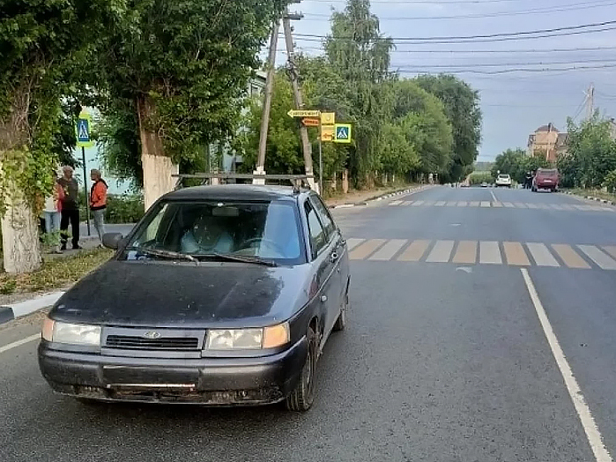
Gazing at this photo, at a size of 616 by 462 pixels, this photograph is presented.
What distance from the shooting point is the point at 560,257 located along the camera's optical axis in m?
12.2

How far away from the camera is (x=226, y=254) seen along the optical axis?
16.1 ft

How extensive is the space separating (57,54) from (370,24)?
3400cm

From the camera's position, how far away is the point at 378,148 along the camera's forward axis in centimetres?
3932

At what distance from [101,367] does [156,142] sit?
9232 millimetres

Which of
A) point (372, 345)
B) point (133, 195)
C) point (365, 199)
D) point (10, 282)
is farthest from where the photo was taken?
point (365, 199)

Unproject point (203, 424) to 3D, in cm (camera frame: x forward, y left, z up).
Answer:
(413, 69, -127)

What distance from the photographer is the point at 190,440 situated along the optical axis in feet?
12.8

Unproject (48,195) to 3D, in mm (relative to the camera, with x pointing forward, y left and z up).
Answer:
(8852, 3658, 502)

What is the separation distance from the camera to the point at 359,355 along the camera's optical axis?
5.78 metres

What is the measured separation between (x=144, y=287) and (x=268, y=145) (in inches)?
1022

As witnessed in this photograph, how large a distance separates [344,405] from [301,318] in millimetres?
870

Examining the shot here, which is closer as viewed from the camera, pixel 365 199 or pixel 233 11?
pixel 233 11

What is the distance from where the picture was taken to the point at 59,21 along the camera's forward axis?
8.06 metres

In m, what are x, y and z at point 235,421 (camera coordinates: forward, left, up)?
(4.18, 0.48, -1.27)

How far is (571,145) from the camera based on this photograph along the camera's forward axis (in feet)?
192

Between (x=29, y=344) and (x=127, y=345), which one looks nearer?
(x=127, y=345)

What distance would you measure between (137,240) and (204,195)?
68 centimetres

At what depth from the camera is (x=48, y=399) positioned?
459 cm

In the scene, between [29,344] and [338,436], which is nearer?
[338,436]

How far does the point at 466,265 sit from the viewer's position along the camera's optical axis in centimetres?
1104

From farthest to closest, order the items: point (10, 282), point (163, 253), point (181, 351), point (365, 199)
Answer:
point (365, 199) > point (10, 282) > point (163, 253) > point (181, 351)

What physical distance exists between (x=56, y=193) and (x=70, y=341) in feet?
31.3
